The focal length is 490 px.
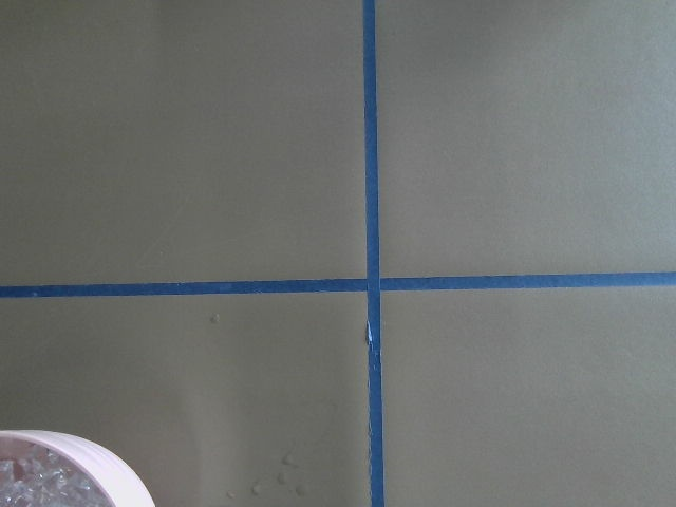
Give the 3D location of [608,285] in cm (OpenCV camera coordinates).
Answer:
(20.4, 2.6, 36.9)

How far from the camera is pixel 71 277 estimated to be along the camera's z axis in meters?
0.42

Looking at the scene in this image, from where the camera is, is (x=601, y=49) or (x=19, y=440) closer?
(x=19, y=440)

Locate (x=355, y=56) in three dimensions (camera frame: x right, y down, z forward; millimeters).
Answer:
(14, -165, 412)

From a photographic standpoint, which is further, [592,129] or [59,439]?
[592,129]

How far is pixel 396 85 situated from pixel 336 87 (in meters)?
0.05

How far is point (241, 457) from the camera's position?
0.38m

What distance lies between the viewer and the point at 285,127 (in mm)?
411

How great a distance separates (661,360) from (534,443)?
4.38 inches

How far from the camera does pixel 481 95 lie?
0.40m

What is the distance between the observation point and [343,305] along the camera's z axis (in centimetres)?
38.8

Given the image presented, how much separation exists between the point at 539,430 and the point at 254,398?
0.714 feet

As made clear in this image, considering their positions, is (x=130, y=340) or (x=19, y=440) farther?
(x=130, y=340)

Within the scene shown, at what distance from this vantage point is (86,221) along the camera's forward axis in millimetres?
421

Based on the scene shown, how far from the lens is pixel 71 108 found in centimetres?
43.6

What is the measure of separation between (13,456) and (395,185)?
1.167ft

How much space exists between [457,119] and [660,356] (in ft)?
0.77

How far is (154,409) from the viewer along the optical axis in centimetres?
39.4

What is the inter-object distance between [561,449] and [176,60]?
1.458 ft

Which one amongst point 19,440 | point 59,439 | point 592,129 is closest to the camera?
point 59,439

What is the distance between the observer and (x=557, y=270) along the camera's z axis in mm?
374

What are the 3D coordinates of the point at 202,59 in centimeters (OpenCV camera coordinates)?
(-12.0, -16.8, 42.7)

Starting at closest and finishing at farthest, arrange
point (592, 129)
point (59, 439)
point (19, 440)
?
point (59, 439) < point (19, 440) < point (592, 129)
